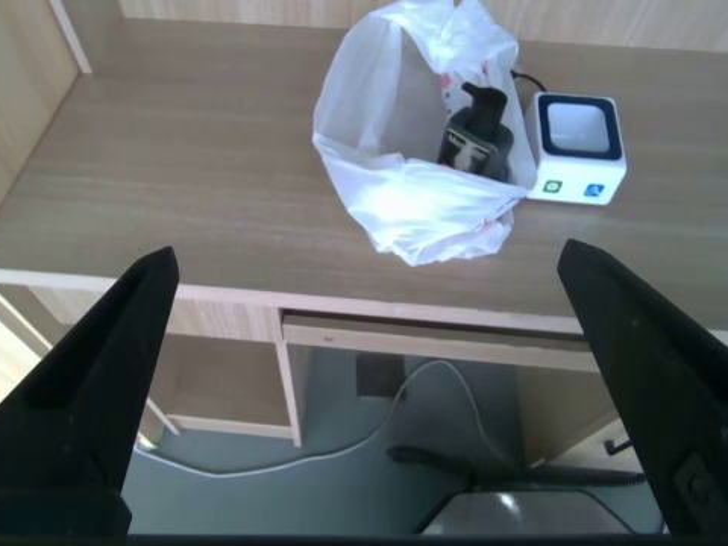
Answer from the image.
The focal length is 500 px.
Q1. what is distance of pixel (x=281, y=457) to the camera
[A] 205.0cm
[B] 53.0cm
[C] 104.2cm
A1. [C] 104.2cm

Q2. what is distance of pixel (x=325, y=40) to the camera
[A] 114.0cm
[B] 46.6cm
[C] 178.3cm
[D] 72.8cm
A2. [D] 72.8cm

Q3. what is distance of pixel (x=677, y=49) to the camera
[A] 76.6cm
[B] 130.1cm
A3. [A] 76.6cm

Q4. what is distance of pixel (x=181, y=480) to the camera
[A] 69.0cm
[B] 100.0cm
A4. [B] 100.0cm

Q5. what is distance of pixel (x=607, y=434) to the camera
[A] 168.0cm
[B] 83.3cm
A5. [B] 83.3cm

Q6. what is distance of pixel (x=258, y=302) to the camera
[A] 49.1cm
[B] 11.4cm
[C] 23.7cm
A6. [A] 49.1cm

Q7. distance from camera to pixel (x=298, y=135)?
[A] 61.1cm
[B] 29.1cm
A7. [A] 61.1cm

